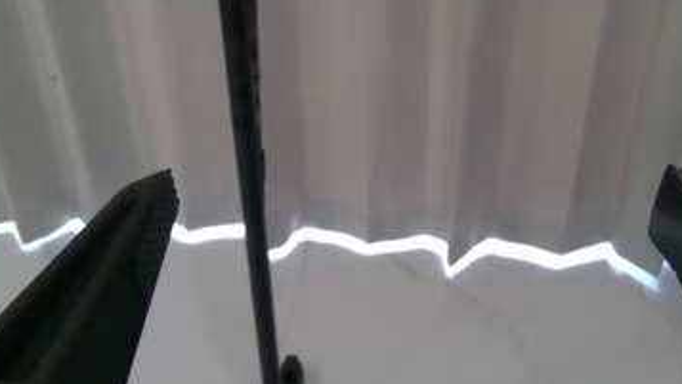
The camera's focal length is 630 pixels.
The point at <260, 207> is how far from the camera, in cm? 63.6 centimeters
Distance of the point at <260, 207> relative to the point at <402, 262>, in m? 0.734 meters
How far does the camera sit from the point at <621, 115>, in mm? 1190 millimeters
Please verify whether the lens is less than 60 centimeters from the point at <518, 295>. no
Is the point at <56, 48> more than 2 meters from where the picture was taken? no
